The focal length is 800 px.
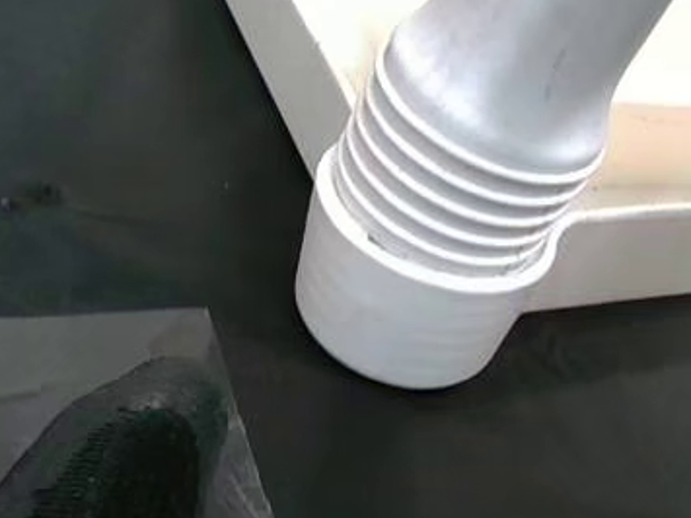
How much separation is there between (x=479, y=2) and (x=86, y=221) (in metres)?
0.116

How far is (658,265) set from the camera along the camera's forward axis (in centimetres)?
23.0

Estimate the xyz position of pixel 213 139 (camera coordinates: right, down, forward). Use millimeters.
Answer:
(-39, -36, 242)

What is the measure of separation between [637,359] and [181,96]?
0.524 ft

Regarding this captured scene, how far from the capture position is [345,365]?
0.193 m

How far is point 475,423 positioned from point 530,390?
2.1 cm

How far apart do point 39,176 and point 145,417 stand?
15.1cm

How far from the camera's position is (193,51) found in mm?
274

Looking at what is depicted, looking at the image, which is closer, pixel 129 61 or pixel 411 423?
pixel 411 423

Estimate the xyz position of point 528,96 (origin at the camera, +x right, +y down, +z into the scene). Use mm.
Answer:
(33, -29, 142)

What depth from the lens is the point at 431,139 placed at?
146mm

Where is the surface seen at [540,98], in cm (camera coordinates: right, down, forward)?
(3.5, -2.9, 14.2)

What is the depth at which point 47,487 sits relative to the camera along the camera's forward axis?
0.070 m

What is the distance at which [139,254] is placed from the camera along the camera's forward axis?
0.201 meters

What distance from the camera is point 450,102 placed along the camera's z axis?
14.5 centimetres

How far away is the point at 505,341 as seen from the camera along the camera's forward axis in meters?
0.214

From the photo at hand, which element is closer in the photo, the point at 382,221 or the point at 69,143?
the point at 382,221

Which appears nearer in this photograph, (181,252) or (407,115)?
(407,115)

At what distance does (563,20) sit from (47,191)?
0.456ft

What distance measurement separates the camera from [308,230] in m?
0.183
